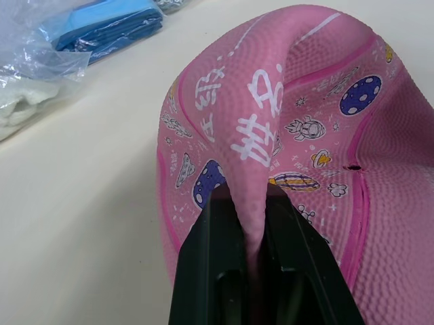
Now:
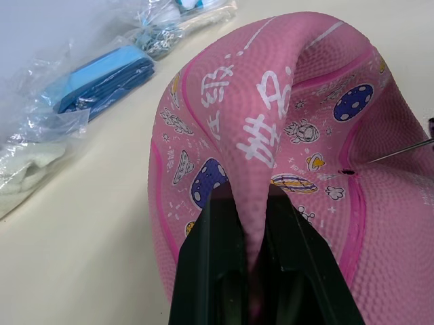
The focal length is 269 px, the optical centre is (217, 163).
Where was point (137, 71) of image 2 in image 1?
[144, 22]
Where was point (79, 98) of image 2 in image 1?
[79, 39]
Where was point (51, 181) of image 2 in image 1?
[40, 120]
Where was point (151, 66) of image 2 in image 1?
[160, 19]
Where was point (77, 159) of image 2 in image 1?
[70, 103]
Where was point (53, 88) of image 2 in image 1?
[53, 22]
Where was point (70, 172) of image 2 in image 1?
[61, 115]
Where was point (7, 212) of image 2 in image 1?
out of view
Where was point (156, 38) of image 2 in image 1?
out of view
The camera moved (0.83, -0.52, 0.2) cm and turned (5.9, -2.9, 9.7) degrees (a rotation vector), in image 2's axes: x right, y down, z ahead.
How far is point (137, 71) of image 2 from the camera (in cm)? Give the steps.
Match in image 1: (144, 22)
Lens distortion: small
With the camera's turn undone = (144, 22) rotated by (-5.9, 2.9, -9.7) degrees = (142, 69)
Disparity in x = 142 - 137 = 5 px, too small to triangulate
Depth by eye ≈ 45.7 cm
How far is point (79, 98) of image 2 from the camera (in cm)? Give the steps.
Match in image 1: (79, 39)
Lens distortion: small
With the camera's turn undone = (79, 39) rotated by (-5.9, 2.9, -9.7) degrees = (85, 96)
Disparity in x = 85 - 79 = 6 px, too small to triangulate
Depth by eye ≈ 42.0 cm
